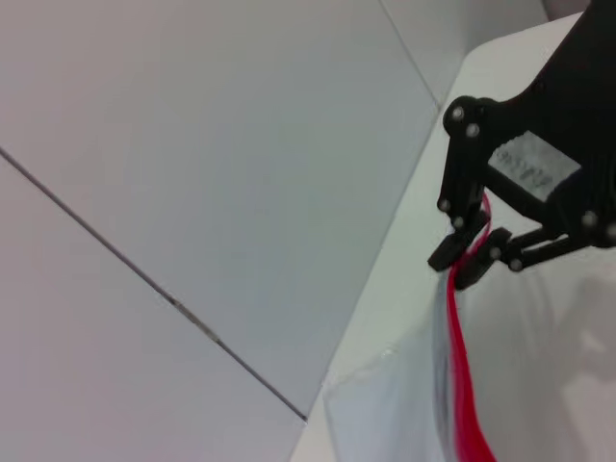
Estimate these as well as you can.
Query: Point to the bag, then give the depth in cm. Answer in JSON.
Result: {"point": [384, 414], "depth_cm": 45.3}
